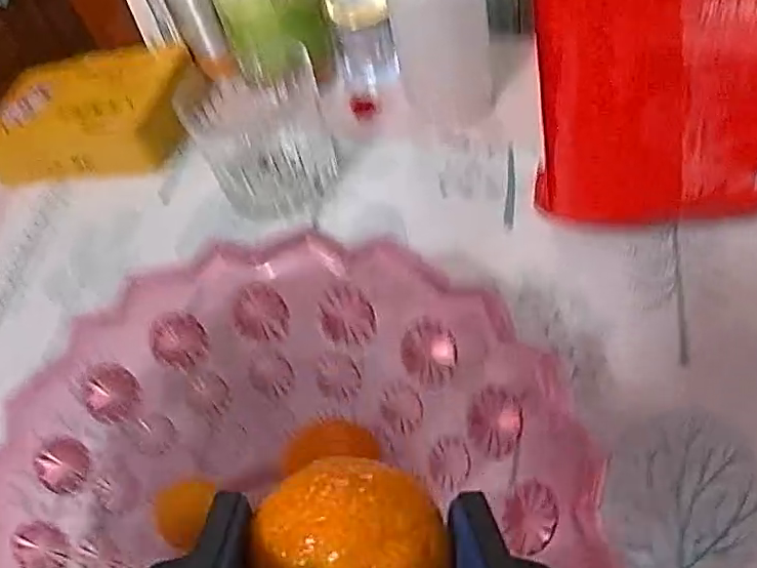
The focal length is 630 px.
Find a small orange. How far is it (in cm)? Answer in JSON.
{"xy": [348, 543], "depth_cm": 10.2}
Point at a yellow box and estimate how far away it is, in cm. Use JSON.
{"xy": [98, 113], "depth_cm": 41.6}
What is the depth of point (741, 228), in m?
0.32
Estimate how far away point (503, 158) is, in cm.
37.4
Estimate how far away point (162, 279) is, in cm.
29.6
